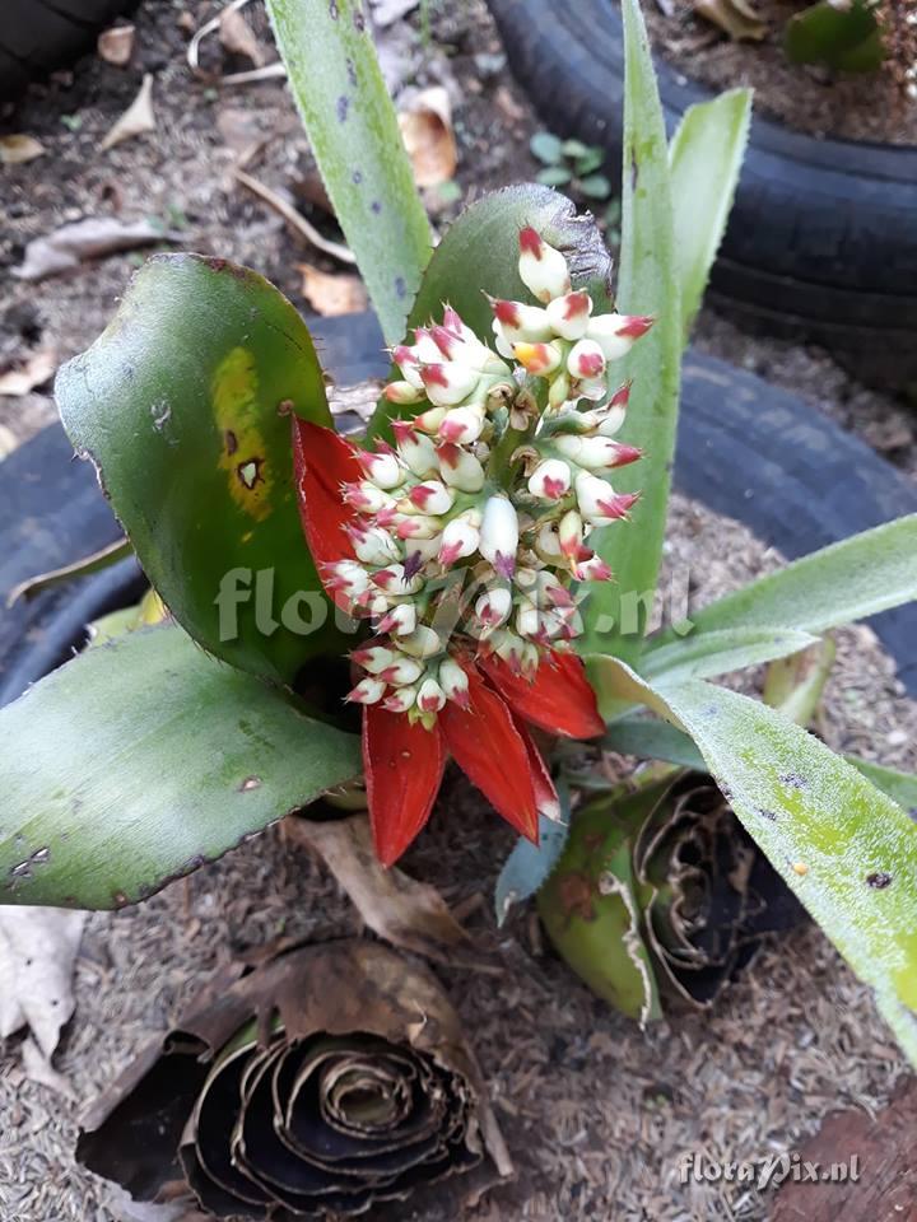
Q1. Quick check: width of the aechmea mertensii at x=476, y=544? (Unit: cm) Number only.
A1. 8.0

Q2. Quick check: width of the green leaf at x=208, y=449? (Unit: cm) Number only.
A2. 6.5

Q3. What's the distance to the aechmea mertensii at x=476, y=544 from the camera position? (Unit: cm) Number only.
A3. 40.5

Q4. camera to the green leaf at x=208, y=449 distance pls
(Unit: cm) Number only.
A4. 45.1

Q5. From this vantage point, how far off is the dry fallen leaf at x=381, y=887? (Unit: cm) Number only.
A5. 54.9

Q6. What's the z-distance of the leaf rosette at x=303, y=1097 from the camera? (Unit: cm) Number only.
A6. 52.2

